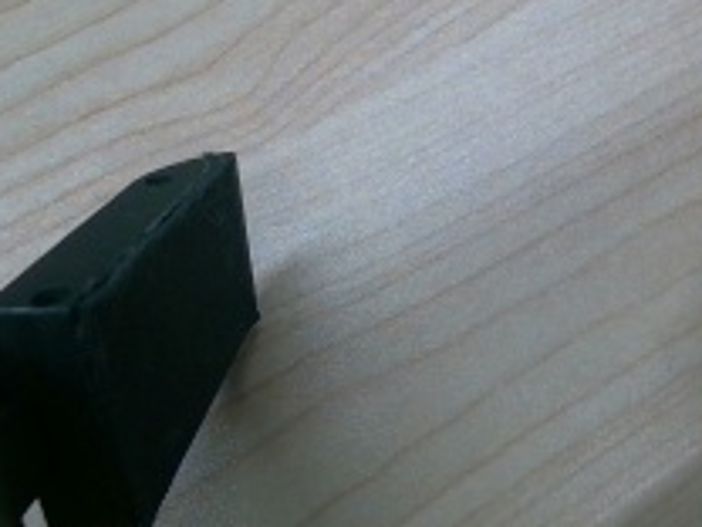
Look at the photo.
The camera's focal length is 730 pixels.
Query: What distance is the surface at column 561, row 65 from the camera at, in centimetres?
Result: 11.1 centimetres from the camera.
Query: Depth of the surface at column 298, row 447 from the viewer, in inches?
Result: Close to 3.8 inches.
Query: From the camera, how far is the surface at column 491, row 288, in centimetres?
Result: The depth is 10.0 centimetres.
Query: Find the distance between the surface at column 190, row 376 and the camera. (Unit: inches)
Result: The depth is 3.2 inches.
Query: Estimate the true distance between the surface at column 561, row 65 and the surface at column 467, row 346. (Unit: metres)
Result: Approximately 0.048 metres.
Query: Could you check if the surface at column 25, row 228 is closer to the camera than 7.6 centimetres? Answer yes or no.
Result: No.
